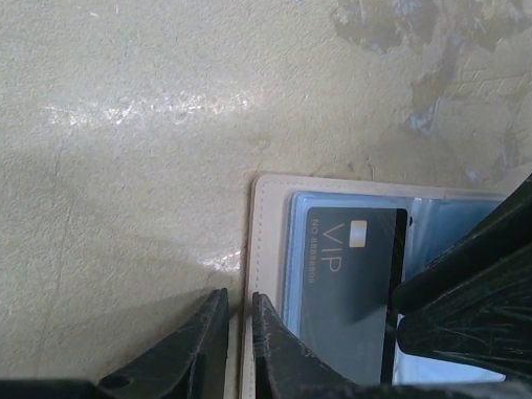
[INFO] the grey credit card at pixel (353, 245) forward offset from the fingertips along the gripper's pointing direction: 0.026m.
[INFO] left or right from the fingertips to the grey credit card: Right.
